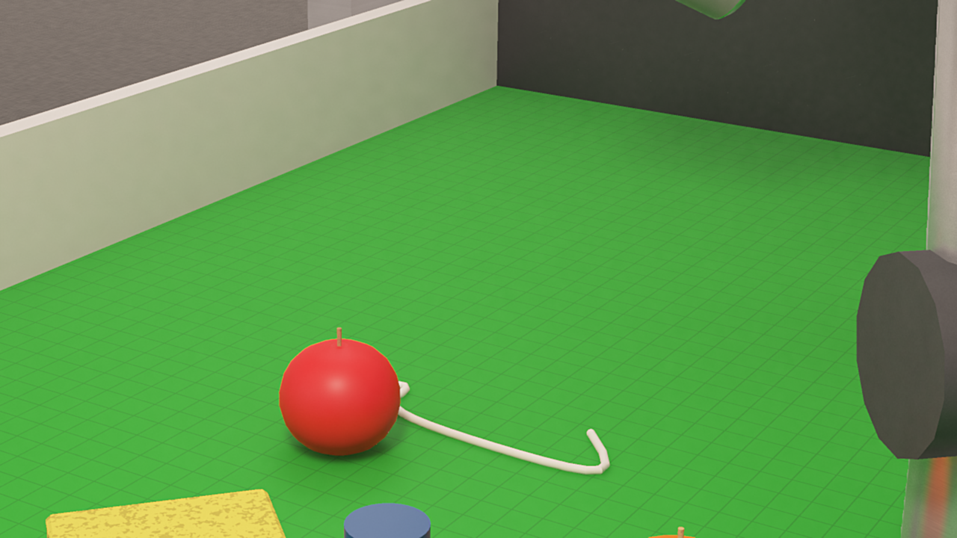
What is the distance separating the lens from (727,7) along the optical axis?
3.746 feet

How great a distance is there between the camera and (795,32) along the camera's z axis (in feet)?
5.212

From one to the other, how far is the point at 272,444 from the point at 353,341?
0.076 m

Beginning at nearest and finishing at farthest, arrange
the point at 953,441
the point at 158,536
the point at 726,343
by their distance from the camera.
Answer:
the point at 953,441, the point at 158,536, the point at 726,343

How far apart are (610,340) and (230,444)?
0.906 ft

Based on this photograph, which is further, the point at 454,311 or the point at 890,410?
the point at 454,311

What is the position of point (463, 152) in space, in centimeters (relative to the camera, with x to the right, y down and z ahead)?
(-1.3, -10.1, 154.9)

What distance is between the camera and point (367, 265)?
1.281 metres

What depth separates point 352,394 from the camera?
96.2 cm

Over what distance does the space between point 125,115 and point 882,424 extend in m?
0.714

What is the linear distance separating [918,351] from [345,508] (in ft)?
1.123

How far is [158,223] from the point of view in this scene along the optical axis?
1356 mm

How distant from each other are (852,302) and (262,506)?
0.527 m

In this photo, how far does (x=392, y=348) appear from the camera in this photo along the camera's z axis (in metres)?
1.139

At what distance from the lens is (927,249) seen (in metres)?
0.734

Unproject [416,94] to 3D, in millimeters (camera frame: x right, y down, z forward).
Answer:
(-57, -160, 1642)

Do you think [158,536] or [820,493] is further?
[820,493]

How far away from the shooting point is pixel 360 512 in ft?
2.053

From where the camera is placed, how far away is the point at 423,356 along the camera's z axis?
1.129m

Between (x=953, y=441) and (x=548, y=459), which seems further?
(x=548, y=459)

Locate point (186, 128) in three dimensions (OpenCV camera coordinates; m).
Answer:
(-0.223, -0.108, 1.364)

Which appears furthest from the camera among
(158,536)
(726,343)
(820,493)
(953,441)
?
(726,343)

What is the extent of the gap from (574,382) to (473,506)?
6.87 inches
